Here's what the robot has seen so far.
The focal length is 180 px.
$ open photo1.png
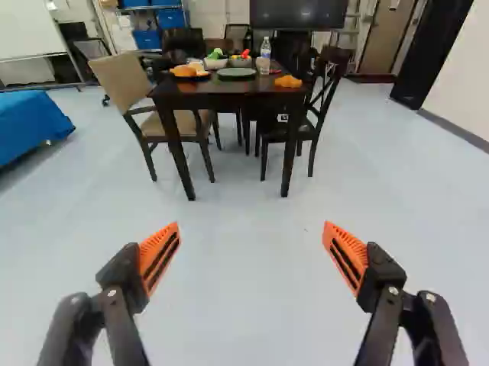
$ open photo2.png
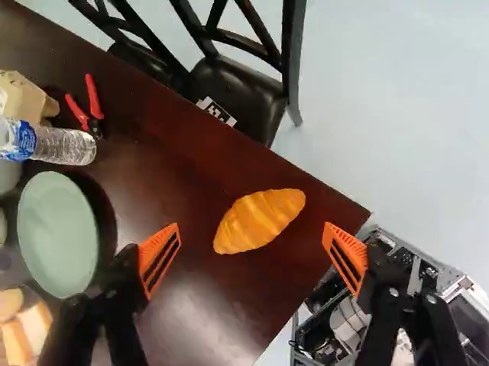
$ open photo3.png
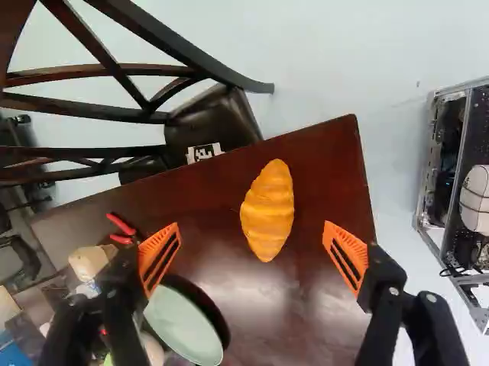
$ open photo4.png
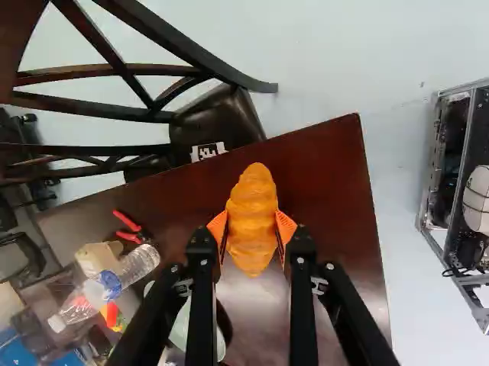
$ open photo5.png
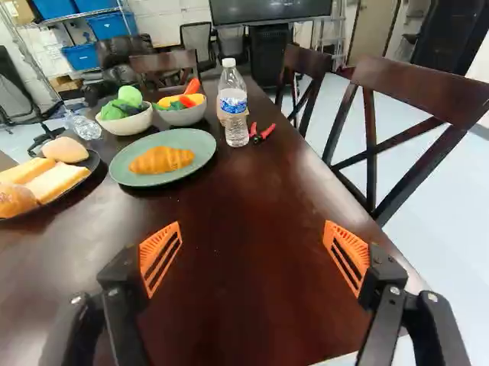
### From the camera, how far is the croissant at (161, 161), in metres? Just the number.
0.40

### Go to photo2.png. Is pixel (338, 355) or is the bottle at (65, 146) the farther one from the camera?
pixel (338, 355)

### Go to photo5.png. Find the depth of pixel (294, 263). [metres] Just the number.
0.25

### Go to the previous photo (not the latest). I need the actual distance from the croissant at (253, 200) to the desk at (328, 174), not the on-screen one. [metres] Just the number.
0.10

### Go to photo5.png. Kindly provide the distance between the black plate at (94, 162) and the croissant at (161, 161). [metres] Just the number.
0.20

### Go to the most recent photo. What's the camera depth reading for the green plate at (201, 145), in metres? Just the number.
0.48

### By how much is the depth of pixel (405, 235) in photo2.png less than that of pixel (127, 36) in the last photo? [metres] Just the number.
1.33

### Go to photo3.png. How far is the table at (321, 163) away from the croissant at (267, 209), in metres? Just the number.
0.08

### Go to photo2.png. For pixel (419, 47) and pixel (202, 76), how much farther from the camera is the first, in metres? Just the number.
0.14

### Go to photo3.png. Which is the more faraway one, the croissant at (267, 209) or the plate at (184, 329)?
plate

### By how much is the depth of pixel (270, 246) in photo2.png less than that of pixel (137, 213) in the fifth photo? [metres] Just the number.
0.08

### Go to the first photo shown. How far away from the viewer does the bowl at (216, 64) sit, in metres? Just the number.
1.22

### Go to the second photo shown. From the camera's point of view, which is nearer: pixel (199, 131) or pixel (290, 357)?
pixel (199, 131)

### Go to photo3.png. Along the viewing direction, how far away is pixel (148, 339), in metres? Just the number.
0.54

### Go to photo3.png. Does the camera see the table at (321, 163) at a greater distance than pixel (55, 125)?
No.

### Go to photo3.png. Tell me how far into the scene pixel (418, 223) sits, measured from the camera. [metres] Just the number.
0.76

